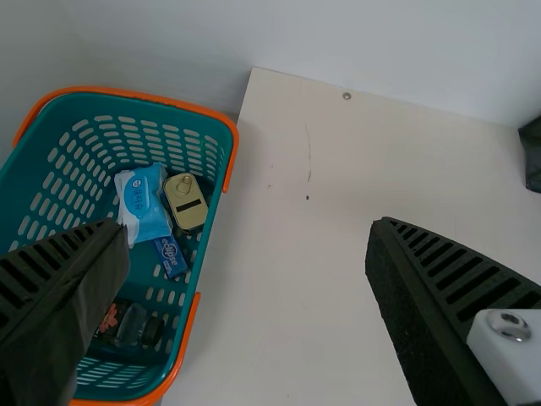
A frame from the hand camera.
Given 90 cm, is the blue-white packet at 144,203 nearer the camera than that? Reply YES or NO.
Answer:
YES
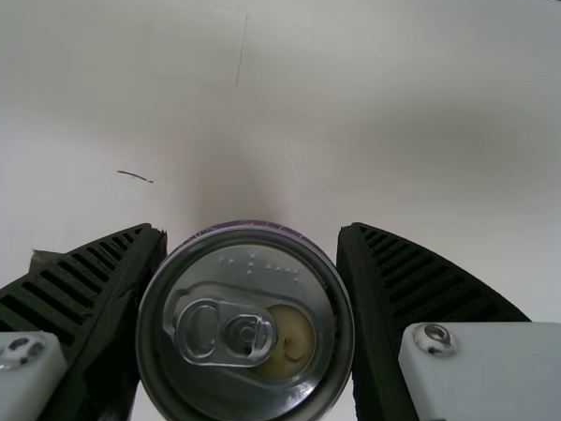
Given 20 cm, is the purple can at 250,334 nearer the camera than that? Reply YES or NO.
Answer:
YES
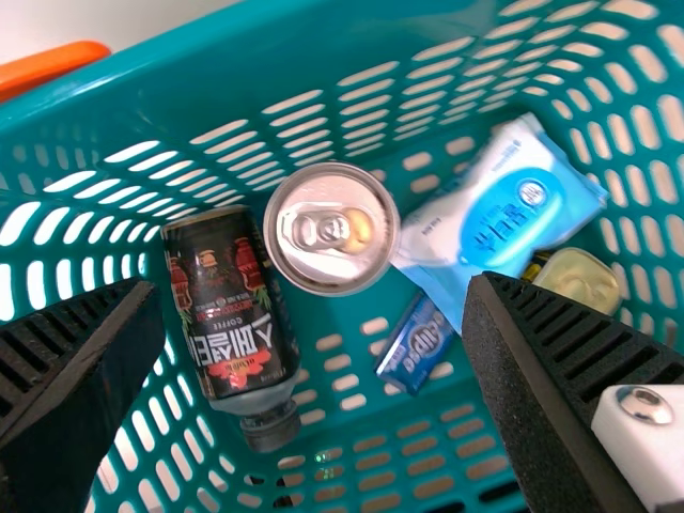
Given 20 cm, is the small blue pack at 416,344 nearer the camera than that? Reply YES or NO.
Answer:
NO
